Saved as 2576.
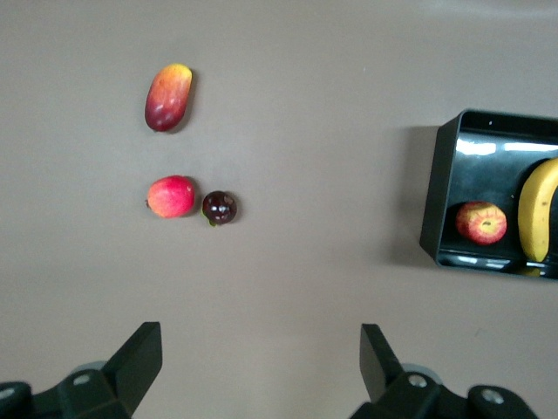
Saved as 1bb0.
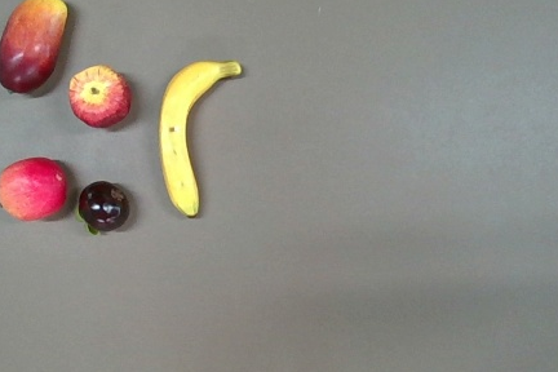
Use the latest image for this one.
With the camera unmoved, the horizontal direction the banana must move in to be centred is right.
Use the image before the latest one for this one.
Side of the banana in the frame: right.
